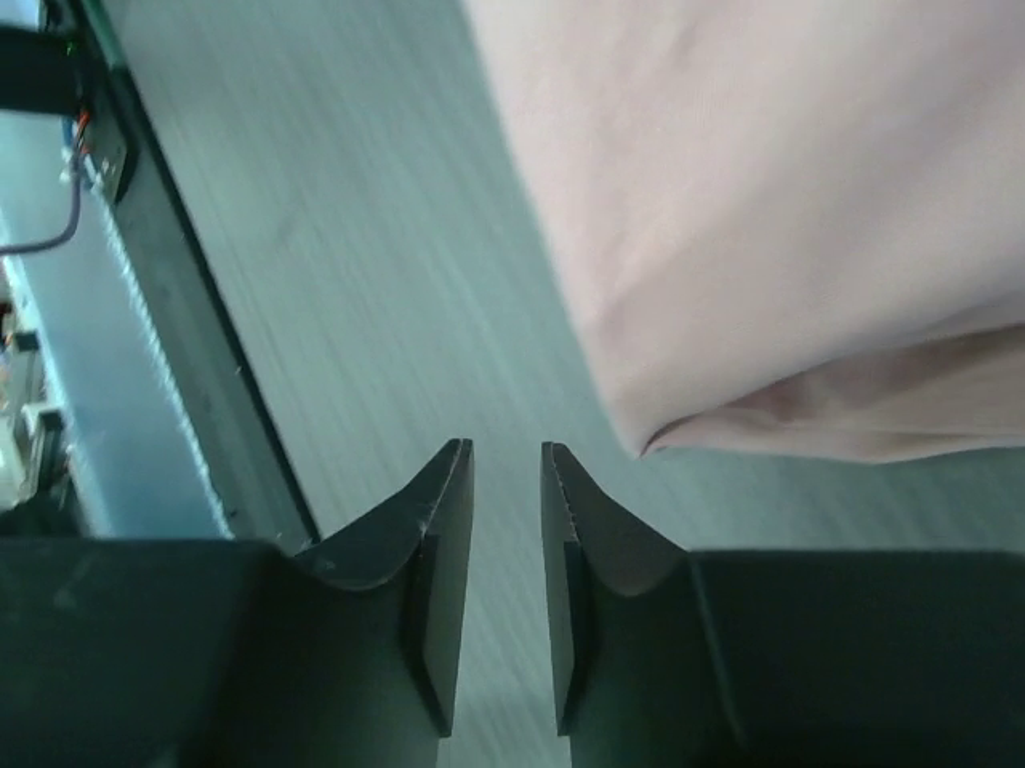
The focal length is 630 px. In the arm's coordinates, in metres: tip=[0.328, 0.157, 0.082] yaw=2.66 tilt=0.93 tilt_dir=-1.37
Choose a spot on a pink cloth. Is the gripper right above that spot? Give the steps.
Pink cloth: pixel (777, 188)
Where the gripper would land: (652, 405)
Error right in the picture: about 0.048 m
Error up in the picture: about 0.062 m
Picture right, in the arm's axes = (cos(yaw), sin(yaw)) = (cos(2.66), sin(2.66)) = (-0.886, 0.463)
Picture up, in the arm's axes = (-sin(yaw), cos(yaw)) = (-0.463, -0.886)
Move = error right * picture right + error up * picture up = 0.048 * (-0.886, 0.463) + 0.062 * (-0.463, -0.886) = (-0.071, -0.033) m
Goal = tip + move = (0.328, 0.157) + (-0.071, -0.033) = (0.257, 0.124) m
Length of the move = sqrt((-0.071)^2 + (-0.033)^2) = 0.078 m
Lined up (within 0.02 m)? 0.078 >= 0.02, so no
